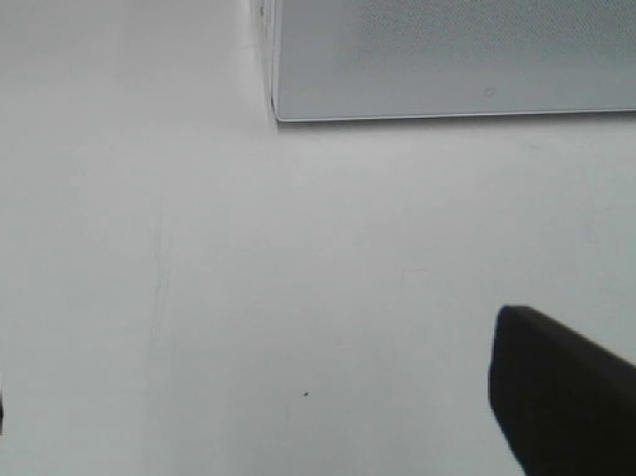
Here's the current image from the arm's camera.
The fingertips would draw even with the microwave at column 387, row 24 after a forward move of 0.37 meters.
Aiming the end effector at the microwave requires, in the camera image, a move up.
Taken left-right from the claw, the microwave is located 0.11 meters to the right.
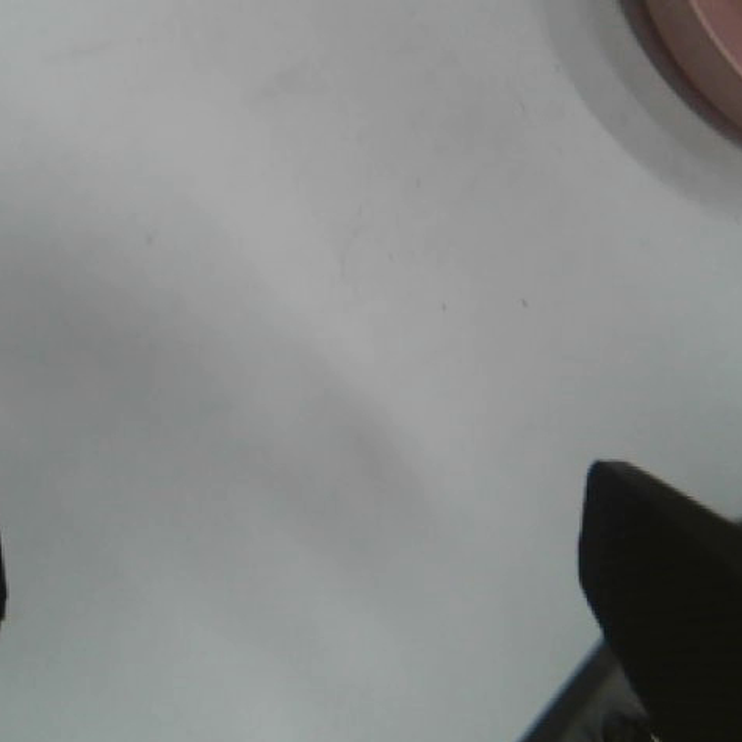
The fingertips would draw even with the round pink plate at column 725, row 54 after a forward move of 0.22 meters.
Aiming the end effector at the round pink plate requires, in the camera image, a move up.
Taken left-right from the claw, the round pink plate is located 0.17 meters to the right.
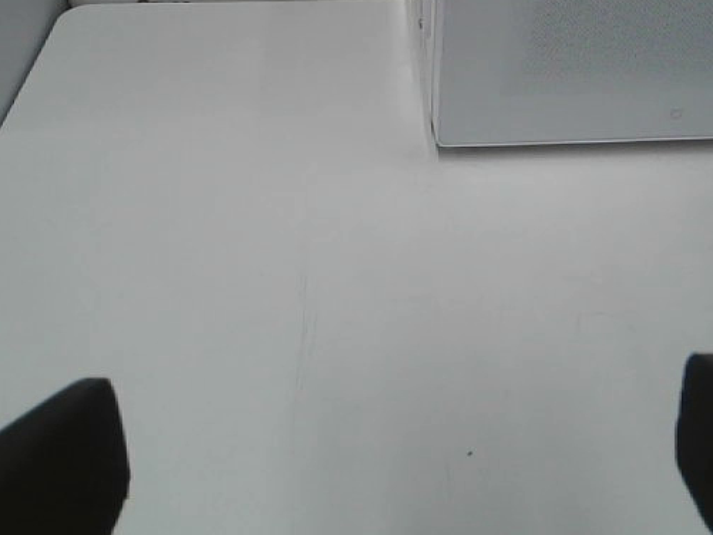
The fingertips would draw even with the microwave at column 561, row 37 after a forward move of 0.37 meters.
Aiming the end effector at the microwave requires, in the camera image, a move up.
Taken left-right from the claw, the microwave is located 0.11 meters to the right.
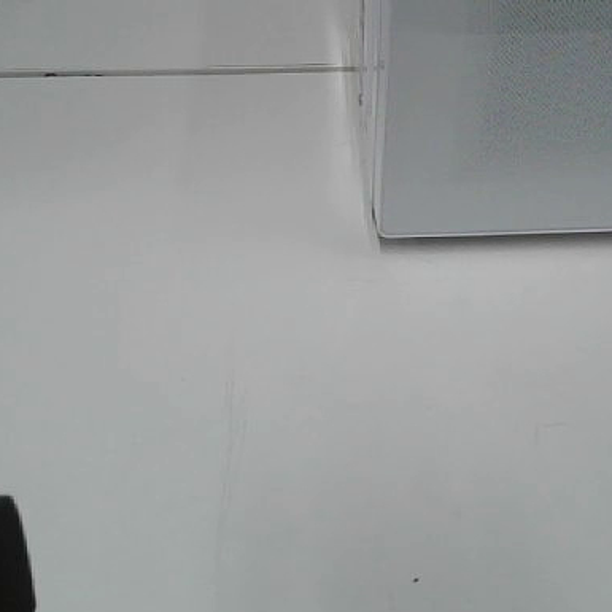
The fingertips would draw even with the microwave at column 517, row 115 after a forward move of 0.37 meters.
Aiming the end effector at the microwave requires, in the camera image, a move up.
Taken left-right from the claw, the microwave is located 0.11 meters to the right.
